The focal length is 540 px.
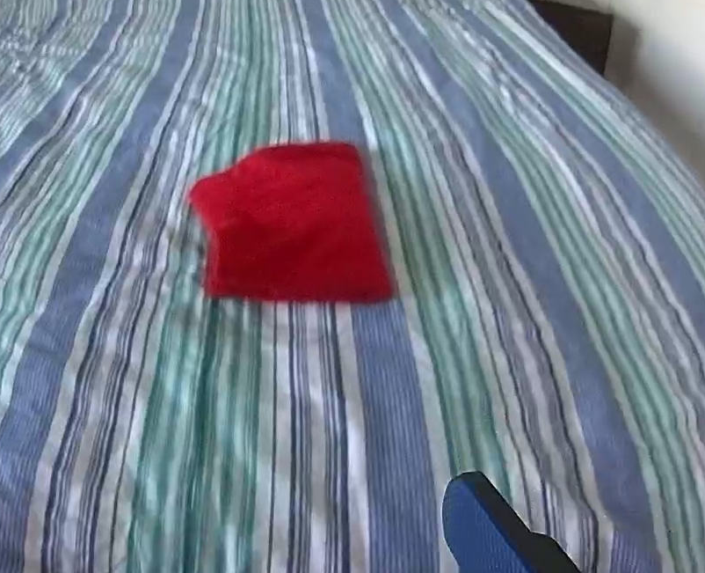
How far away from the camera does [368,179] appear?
676 mm

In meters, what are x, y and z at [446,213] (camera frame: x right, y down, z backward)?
(0.113, -0.085, -0.632)

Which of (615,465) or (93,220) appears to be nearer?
(615,465)

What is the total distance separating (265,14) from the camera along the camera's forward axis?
1.22 metres

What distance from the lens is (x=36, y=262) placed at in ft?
1.75

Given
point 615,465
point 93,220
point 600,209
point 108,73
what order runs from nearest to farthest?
point 615,465 < point 93,220 < point 600,209 < point 108,73

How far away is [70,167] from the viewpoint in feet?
2.23

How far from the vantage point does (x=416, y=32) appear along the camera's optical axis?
1.13 metres

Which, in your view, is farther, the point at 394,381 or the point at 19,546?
the point at 394,381

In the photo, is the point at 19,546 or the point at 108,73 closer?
the point at 19,546

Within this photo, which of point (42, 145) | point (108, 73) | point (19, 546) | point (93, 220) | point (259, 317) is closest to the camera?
point (19, 546)

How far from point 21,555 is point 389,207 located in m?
0.52

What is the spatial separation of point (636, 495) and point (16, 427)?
1.770 ft

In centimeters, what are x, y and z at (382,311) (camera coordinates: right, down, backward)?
(2.9, 2.3, -52.0)

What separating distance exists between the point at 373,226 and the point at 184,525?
1.140 ft

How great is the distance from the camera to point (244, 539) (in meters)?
0.35

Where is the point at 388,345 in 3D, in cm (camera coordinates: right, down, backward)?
(3.4, 5.2, -49.0)

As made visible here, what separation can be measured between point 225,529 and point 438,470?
0.17 meters

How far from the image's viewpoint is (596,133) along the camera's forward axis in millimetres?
803

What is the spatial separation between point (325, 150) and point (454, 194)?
16.7 centimetres

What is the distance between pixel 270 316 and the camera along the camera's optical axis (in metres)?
0.51

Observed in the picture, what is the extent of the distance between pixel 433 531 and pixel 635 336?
0.31 meters

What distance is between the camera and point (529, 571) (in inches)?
3.13
